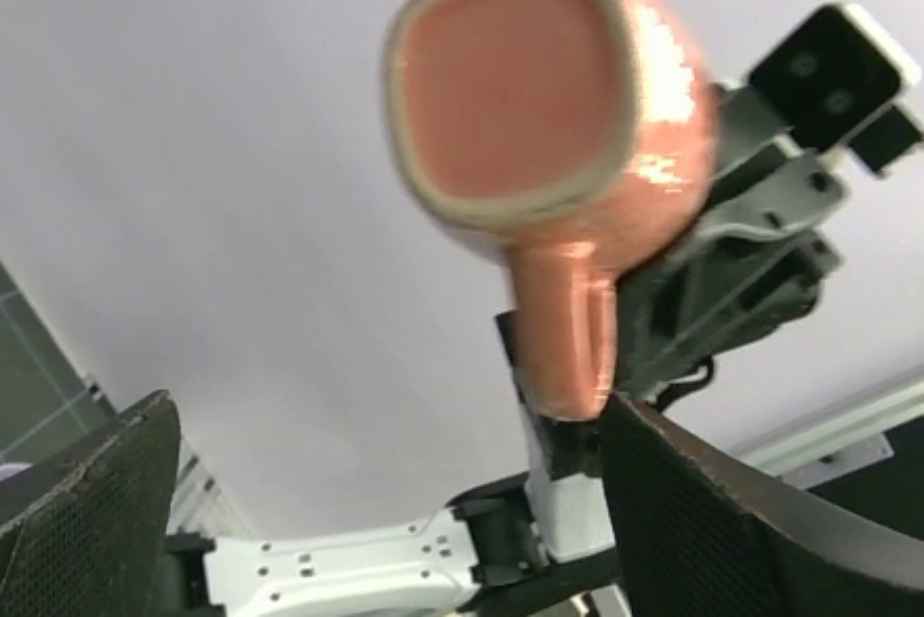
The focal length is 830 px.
aim check on the pinkish-beige mug, tolerance 3.1 centimetres
Return a boolean.
False

Along the tool's pointing axis, how far past the tip is the handle seen at 565,295? Roughly is fine. Answer in a sentence.
Counting only the direction the gripper points, the handle seen at 565,295 is ahead of the jaw tips by 2 centimetres.

Determine whether the gripper is lined up with the handle seen at 565,295 to a tolerance of 5 centimetres. Return a boolean.
True

